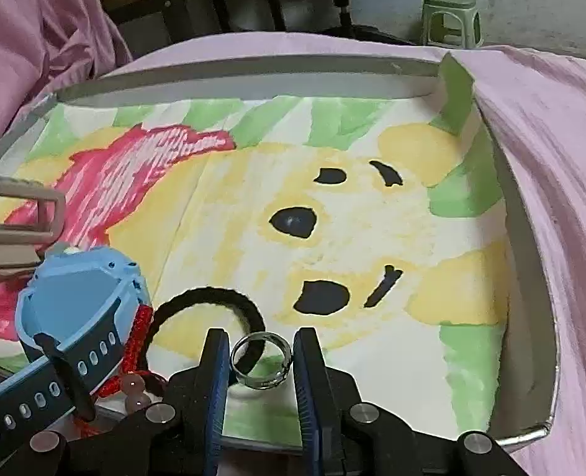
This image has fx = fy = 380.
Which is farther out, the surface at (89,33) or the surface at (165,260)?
the surface at (89,33)
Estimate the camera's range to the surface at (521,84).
29.3cm
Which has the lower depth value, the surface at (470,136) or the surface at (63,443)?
the surface at (63,443)
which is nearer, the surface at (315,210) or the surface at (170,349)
the surface at (170,349)
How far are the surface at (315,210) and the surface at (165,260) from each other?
7.9cm
